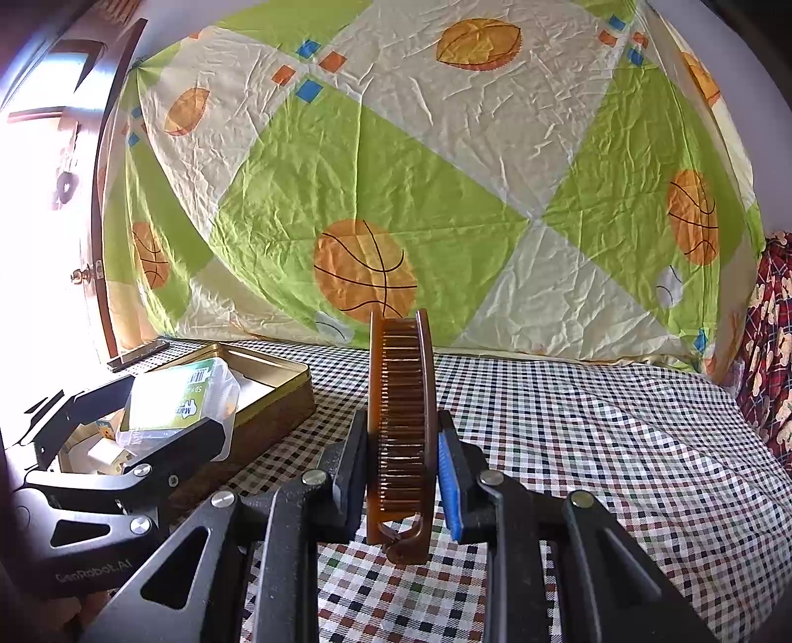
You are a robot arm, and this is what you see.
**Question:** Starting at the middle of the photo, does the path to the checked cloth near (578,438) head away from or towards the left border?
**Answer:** away from

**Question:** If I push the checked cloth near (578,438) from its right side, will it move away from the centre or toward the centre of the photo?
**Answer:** toward the centre

